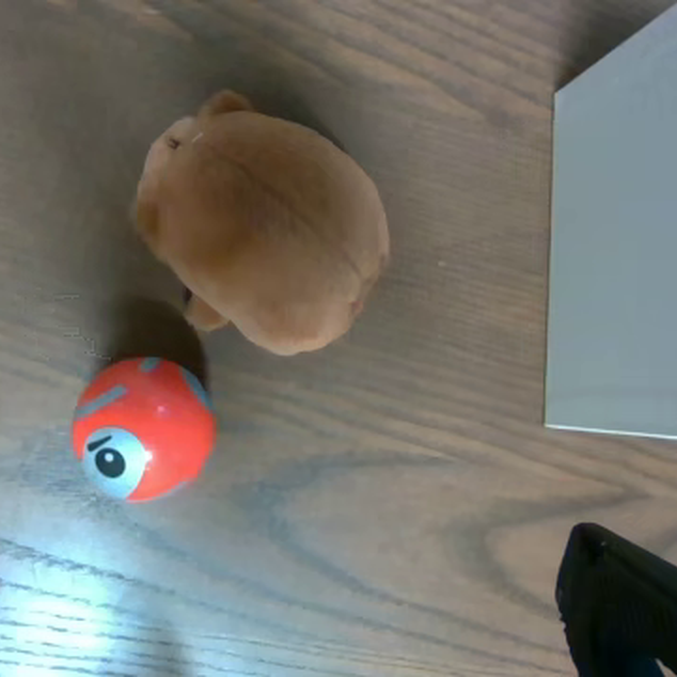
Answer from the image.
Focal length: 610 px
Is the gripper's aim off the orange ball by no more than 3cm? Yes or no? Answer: no
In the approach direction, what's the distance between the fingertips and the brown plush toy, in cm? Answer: 15.1cm
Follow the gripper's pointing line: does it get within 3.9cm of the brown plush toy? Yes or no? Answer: yes
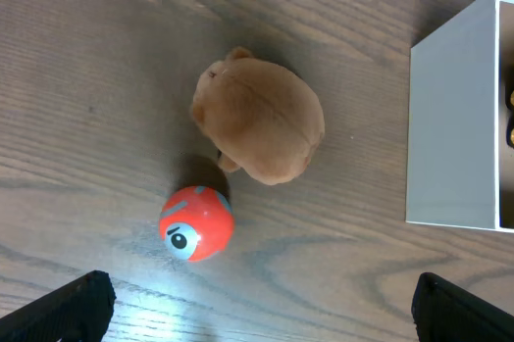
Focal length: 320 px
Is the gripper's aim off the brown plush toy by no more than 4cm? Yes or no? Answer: yes
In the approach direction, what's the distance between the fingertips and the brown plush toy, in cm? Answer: 15.1cm
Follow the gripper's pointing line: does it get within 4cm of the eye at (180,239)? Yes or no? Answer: no
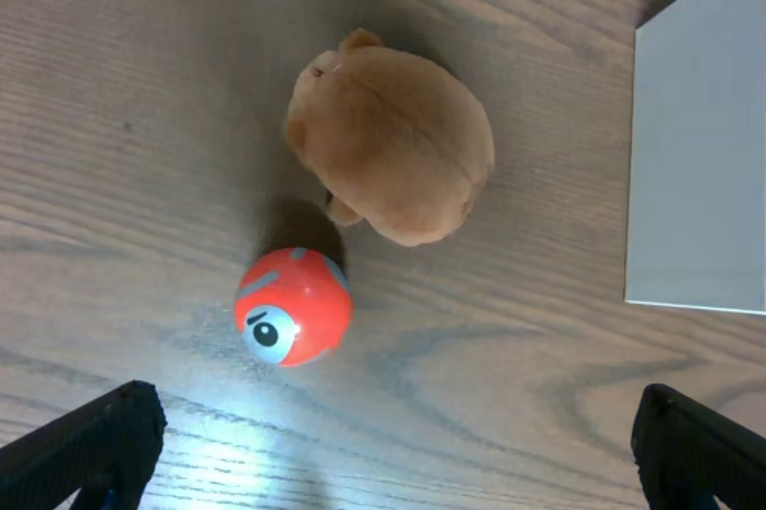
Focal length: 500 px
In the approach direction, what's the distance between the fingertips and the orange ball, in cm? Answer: 11.8cm
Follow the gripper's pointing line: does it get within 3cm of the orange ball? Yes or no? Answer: no
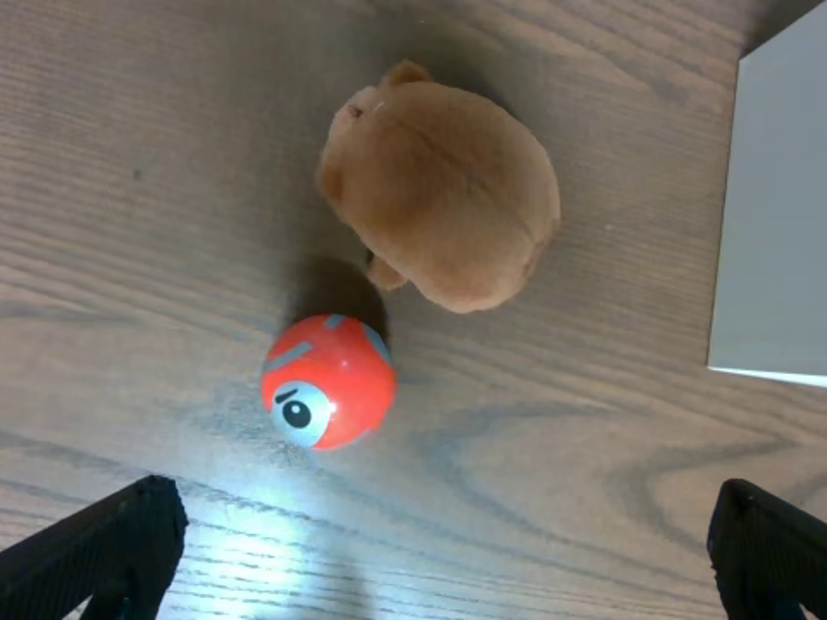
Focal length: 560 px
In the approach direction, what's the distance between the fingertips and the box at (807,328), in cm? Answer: 14.7cm
